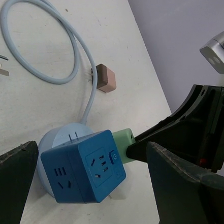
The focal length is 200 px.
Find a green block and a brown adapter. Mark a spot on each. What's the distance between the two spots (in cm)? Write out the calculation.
Green block: at (123, 144), depth ≈ 25.1 cm
Brown adapter: at (105, 78), depth ≈ 36.8 cm
Difference across the image ≈ 11.3 cm
Depth difference = 36.8 − 25.1 = 11.7 cm
Distance = √(difference across the image² + depth difference²) = √(11.3² + 11.7²) = 16.3 cm
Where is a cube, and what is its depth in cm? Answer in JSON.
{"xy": [84, 173], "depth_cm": 18.1}
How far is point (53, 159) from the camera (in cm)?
19.9
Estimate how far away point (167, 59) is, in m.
0.714
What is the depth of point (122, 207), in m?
0.352
